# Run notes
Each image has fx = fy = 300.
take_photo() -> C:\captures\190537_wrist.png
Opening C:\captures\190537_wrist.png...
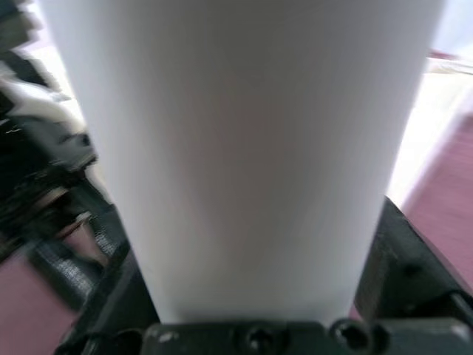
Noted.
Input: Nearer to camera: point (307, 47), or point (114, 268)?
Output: point (307, 47)
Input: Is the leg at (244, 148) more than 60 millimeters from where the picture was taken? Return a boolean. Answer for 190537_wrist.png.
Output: False
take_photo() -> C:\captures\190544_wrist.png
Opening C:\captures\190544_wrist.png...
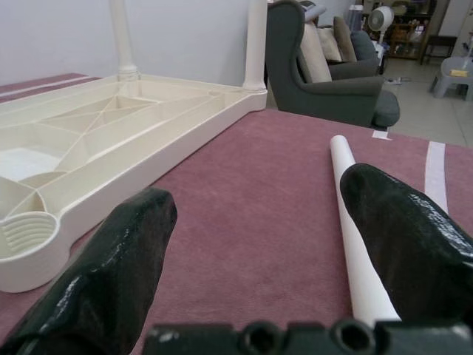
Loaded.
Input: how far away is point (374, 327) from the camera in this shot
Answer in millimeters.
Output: 52
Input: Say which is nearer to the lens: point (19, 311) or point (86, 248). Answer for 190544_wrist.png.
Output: point (86, 248)
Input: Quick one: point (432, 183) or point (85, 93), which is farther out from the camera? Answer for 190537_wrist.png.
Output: point (432, 183)
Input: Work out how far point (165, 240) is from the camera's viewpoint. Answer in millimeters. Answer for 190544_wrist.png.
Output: 93
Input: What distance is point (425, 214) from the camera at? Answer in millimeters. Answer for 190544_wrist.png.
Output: 68
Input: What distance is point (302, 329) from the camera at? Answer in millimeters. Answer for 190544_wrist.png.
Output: 52
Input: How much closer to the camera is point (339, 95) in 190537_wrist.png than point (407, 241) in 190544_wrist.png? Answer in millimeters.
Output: 26
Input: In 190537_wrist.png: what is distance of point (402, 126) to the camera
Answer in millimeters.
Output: 52
